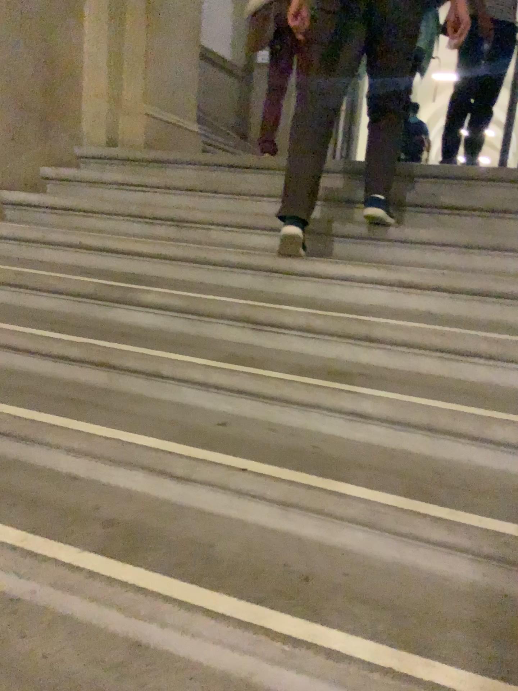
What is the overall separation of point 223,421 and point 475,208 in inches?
60.4

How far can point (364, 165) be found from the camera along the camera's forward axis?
2447 mm

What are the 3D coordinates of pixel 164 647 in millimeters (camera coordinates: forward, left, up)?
(1226, 201, -667)

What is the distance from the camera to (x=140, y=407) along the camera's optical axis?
176 cm

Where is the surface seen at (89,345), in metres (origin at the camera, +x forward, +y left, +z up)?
(1.97, 0.59, -0.03)

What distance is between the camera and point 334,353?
74.1 inches

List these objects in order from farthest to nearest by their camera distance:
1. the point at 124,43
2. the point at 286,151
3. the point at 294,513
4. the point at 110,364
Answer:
1. the point at 124,43
2. the point at 286,151
3. the point at 110,364
4. the point at 294,513

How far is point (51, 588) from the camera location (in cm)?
128

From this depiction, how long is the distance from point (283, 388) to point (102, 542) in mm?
649

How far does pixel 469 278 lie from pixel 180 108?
2.87 metres

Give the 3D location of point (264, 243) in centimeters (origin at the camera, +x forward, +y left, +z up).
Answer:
(247, -3, 41)

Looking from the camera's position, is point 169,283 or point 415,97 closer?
point 169,283

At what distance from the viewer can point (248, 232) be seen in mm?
2564

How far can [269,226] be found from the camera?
102 inches

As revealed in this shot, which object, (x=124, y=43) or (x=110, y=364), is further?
(x=124, y=43)

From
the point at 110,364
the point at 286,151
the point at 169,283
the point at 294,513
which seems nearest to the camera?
the point at 294,513

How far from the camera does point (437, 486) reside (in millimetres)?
1395

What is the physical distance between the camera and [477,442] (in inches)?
60.3

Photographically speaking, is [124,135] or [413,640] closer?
[413,640]

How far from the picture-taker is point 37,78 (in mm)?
3213

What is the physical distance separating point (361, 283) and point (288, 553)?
1145 millimetres

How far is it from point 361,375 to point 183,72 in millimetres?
3241

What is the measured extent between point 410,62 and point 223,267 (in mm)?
1093
